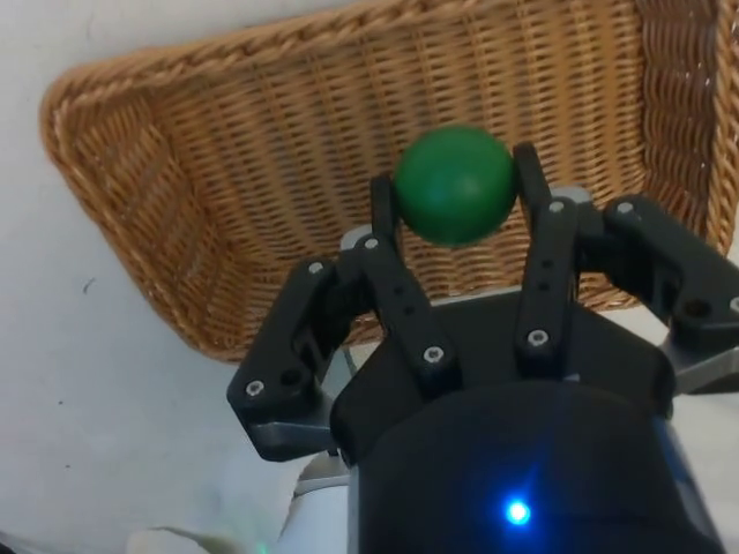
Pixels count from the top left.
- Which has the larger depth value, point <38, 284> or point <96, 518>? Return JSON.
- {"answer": "point <96, 518>"}
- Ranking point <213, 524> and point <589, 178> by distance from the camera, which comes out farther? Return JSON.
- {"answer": "point <213, 524>"}
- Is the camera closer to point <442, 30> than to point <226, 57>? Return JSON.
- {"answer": false}
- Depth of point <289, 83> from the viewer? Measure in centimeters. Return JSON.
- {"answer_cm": 34.2}
